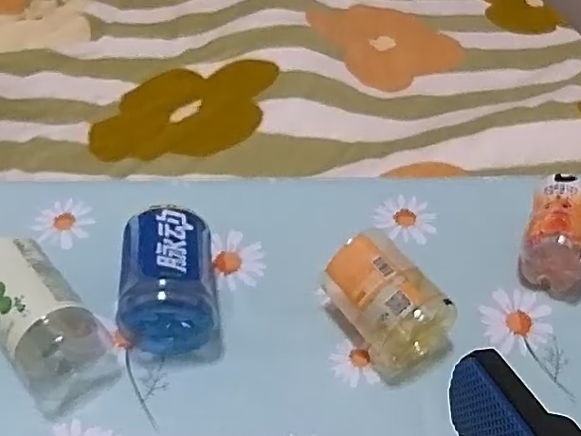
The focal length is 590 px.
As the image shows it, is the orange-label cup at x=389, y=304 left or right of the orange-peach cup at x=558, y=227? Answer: left
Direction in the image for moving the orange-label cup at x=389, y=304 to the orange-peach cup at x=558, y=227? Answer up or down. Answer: up
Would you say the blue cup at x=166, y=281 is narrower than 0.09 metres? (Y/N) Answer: Y
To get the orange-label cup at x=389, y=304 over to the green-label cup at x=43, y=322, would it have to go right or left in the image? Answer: left
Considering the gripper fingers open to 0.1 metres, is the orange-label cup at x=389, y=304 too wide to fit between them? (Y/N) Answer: N
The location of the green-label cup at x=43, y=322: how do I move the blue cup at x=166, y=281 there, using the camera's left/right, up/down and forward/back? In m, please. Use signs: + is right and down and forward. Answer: -0.076, 0.024, -0.018
